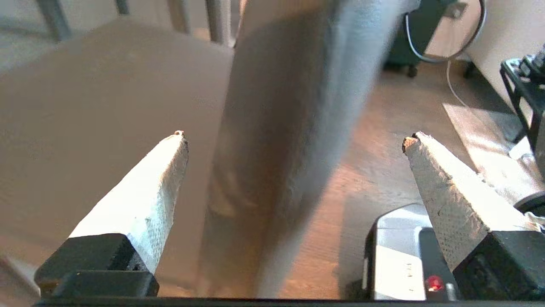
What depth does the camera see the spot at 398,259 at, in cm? 63.4 cm
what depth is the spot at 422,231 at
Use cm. 69.1 cm
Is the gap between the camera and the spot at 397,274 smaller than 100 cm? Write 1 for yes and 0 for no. 1
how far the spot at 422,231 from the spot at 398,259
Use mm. 114 mm
